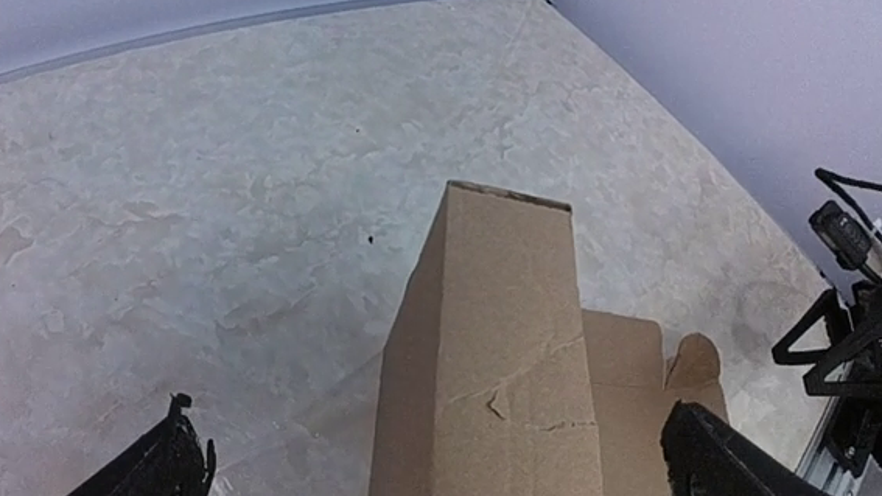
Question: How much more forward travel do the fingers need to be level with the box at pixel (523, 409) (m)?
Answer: 0.061 m

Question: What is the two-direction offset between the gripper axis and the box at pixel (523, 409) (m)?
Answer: 0.033 m right, 0.065 m down

